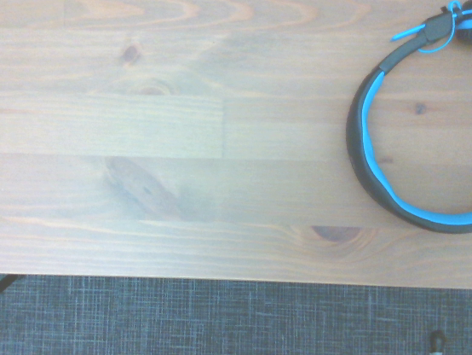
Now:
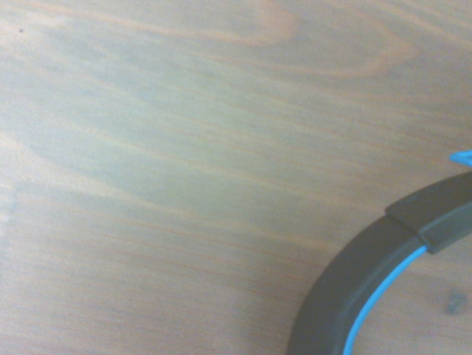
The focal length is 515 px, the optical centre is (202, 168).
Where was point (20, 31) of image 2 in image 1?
[213, 42]
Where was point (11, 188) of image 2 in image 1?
[221, 101]
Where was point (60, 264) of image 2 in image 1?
[246, 127]
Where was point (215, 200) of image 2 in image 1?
[301, 88]
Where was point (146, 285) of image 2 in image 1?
[281, 128]
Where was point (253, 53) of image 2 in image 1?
[302, 26]
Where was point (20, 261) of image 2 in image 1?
[230, 129]
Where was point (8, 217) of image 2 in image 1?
[222, 113]
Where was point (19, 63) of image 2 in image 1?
[214, 54]
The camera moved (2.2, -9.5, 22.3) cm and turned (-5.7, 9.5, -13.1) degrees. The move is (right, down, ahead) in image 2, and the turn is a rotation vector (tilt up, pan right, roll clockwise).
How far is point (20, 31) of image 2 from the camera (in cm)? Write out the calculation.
In image 1: (213, 42)
Lens distortion: small
With the camera's turn undone = (213, 42) rotated by (5.7, -9.5, 13.1) degrees = (162, -18)
Shift in x = 162 - 20 = 142 px
Pixels from centre = 162 - 202 = -40 px
Depth = (focal length * move right - pixels from centre * move ahead) / shift = (515 * 2.2 - (-40) * 22.3) / 142 = (1133 - (-892)) / 142 = 2025 / 142 = 14.3 cm
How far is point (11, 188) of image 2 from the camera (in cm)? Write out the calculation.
In image 1: (221, 101)
Lens distortion: small
With the camera's turn undone = (221, 101) rotated by (5.7, -9.5, 13.1) degrees = (157, 44)
Shift in x = 157 - 11 = 146 px
Pixels from centre = 157 - 202 = -45 px
Depth = (focal length * move right - pixels from centre * move ahead) / shift = (515 * 2.2 - (-45) * 22.3) / 146 = (1133 - (-1003.5)) / 146 = 2136.5 / 146 = 14.6 cm
